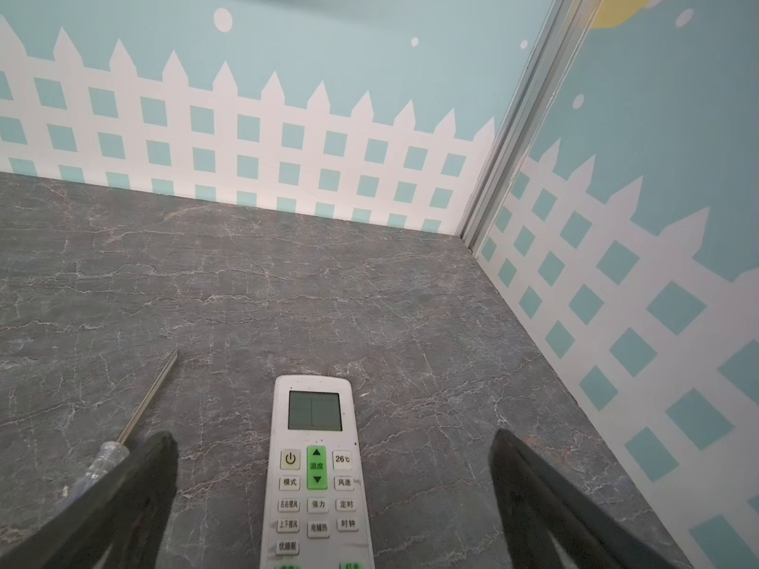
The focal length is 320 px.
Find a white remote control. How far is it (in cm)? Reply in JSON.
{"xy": [317, 518], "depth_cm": 17.2}
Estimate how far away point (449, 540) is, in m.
0.184
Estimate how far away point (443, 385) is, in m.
0.268
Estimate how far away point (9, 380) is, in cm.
20.7
